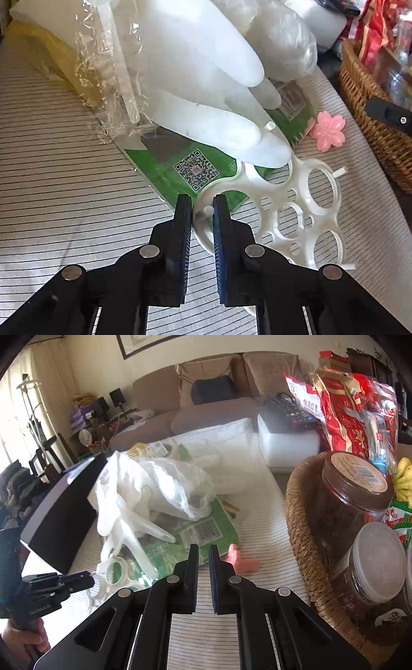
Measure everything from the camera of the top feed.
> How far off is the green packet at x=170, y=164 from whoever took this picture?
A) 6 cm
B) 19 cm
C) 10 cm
B) 19 cm
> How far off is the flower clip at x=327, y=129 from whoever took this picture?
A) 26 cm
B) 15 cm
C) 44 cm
A) 26 cm
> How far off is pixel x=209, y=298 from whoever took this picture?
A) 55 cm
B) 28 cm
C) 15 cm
C) 15 cm
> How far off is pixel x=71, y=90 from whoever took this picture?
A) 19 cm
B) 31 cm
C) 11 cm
A) 19 cm
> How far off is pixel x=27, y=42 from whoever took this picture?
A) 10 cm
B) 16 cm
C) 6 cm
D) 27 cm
B) 16 cm
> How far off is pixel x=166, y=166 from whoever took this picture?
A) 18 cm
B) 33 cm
A) 18 cm
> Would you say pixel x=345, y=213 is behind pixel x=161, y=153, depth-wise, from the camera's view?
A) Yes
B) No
A) Yes
